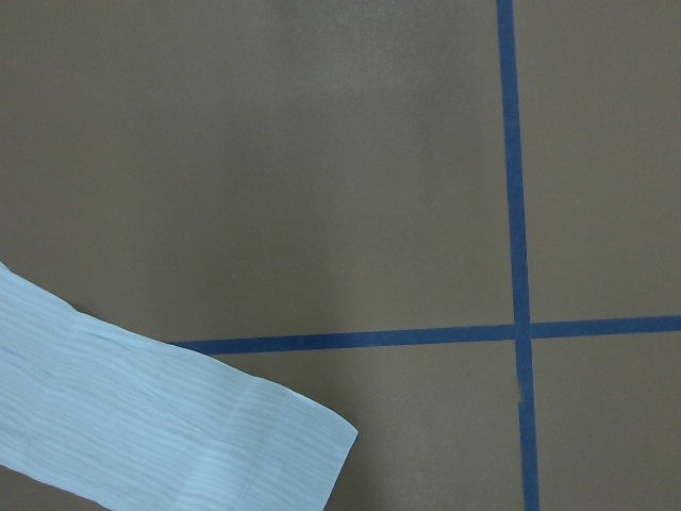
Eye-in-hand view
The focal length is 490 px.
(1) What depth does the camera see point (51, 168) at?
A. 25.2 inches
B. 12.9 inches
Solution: B
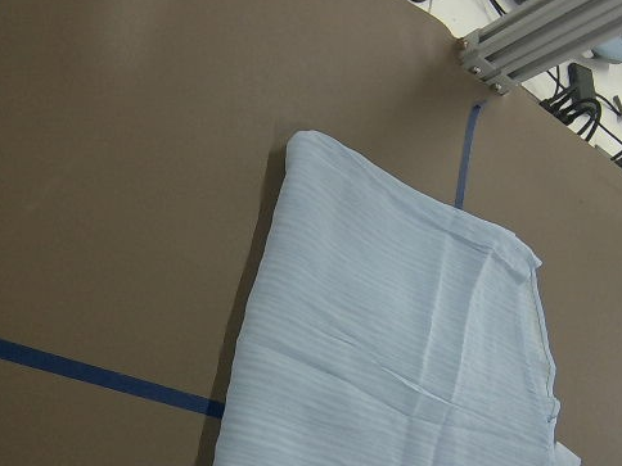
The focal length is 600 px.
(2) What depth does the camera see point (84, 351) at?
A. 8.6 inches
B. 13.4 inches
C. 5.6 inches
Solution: B
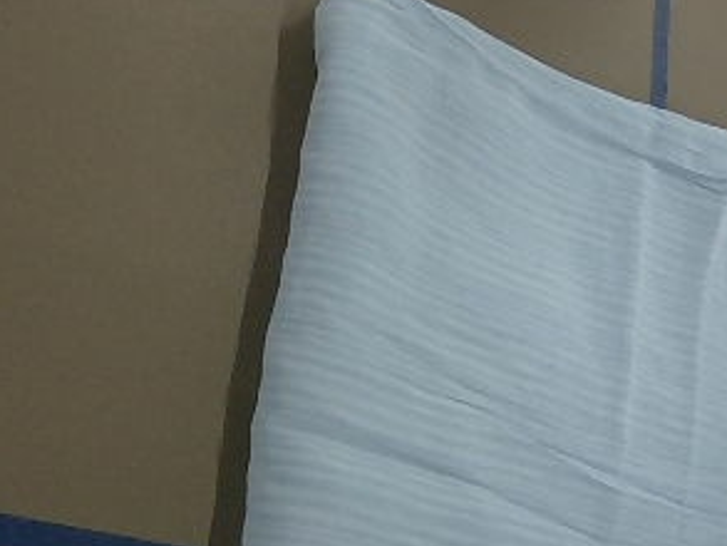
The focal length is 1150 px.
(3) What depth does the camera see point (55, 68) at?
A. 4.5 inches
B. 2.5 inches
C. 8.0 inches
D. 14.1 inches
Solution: D
